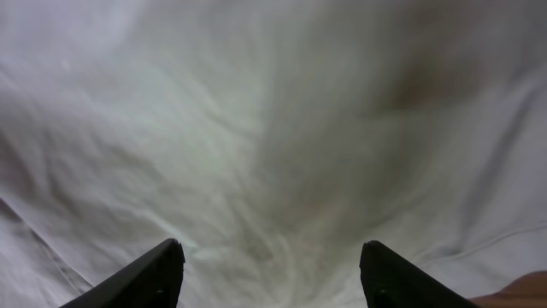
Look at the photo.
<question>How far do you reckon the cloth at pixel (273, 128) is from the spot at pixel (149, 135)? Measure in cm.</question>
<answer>8.5</answer>
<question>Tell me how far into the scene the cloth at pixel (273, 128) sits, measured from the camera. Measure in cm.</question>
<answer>15.3</answer>
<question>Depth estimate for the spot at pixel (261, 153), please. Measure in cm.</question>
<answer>16.3</answer>
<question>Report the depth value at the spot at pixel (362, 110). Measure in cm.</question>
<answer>13.5</answer>
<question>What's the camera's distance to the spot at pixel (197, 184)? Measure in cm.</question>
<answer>18.8</answer>
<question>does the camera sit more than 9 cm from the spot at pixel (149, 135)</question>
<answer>yep</answer>
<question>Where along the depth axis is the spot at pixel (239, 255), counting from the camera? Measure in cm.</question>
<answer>20.7</answer>
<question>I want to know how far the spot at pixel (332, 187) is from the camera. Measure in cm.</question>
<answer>15.9</answer>
